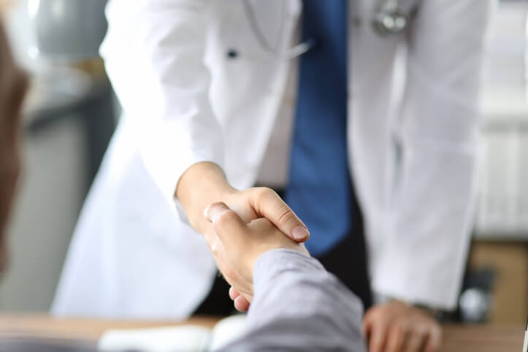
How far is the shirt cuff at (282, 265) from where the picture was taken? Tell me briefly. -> 111.1cm from the camera.
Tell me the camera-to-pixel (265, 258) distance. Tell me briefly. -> About 114.7cm.
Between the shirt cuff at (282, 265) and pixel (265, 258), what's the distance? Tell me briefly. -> Around 4.2cm.
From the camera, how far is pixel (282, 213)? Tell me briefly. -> Maybe 118.0cm.
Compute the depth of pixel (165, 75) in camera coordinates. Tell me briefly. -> I'd say 142.0cm.
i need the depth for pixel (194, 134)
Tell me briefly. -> It's roughly 141.4cm from the lens.
